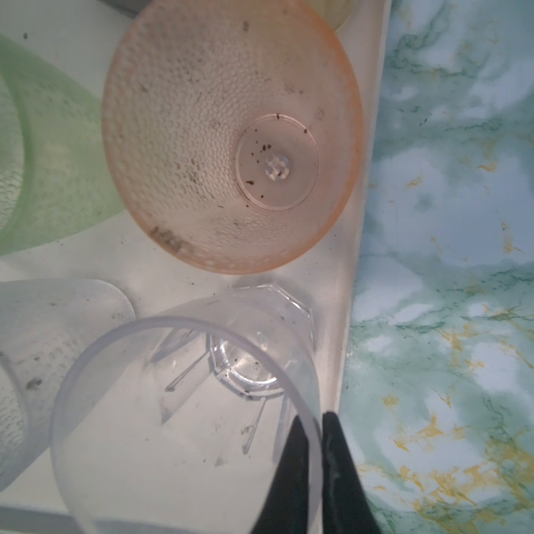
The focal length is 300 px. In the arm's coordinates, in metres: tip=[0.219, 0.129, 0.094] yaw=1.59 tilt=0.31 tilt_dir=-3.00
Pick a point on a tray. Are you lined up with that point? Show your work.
Tray: pixel (72, 32)
Spot straight below the gripper: (313, 327)
Offset right in the picture ≈ -0.123 m
Offset up in the picture ≈ 0.146 m
Picture right, in the arm's axes = (cos(yaw), sin(yaw)) = (cos(1.59), sin(1.59)) = (-0.019, 1.000)
Picture up, in the arm's axes = (-sin(yaw), cos(yaw)) = (-1.000, -0.019)
Move = offset right × picture right + offset up × picture up = -0.123 × (-0.019, 1.000) + 0.146 × (-1.000, -0.019) = (-0.144, -0.126) m
New position = tip + move = (0.219, 0.129) + (-0.144, -0.126) = (0.075, 0.003) m
Distance to move = √((-0.144)² + (-0.126)²) = 0.191 m
Lined up (within 0.02 m)? 0.191 ≥ 0.02, so no
